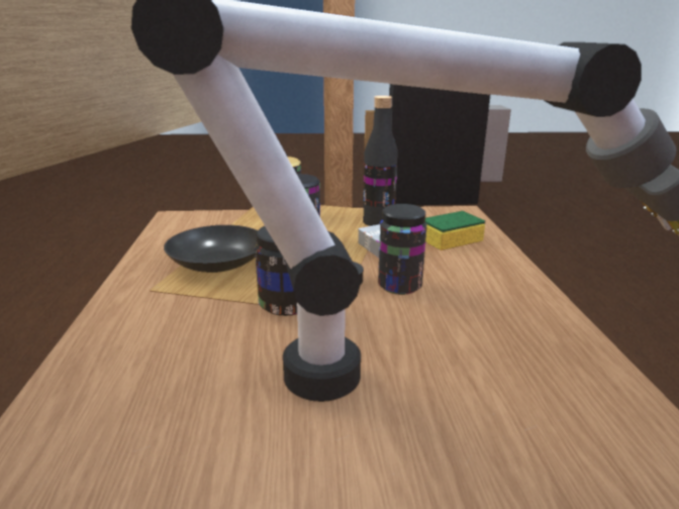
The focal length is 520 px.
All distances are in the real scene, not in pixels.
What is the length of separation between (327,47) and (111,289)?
1.660 ft

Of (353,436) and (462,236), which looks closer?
(353,436)

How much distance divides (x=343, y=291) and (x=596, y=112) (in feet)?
0.913

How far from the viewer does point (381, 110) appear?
0.893 metres

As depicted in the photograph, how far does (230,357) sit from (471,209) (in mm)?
656

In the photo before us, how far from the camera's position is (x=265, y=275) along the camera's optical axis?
25.42 inches

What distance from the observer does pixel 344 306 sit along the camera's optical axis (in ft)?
1.579

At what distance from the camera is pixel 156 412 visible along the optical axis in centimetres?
50.3

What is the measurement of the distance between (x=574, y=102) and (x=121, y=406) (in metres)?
0.515

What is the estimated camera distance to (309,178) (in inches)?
34.00

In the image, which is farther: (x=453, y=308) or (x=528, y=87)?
(x=453, y=308)

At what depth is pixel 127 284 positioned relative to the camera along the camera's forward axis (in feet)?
2.465

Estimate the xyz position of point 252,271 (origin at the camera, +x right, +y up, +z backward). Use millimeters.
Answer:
(-133, -26, -789)

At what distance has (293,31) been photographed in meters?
0.390

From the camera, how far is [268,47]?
1.282ft

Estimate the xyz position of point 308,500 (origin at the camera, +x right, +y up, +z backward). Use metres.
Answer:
(-0.024, -0.195, -0.409)
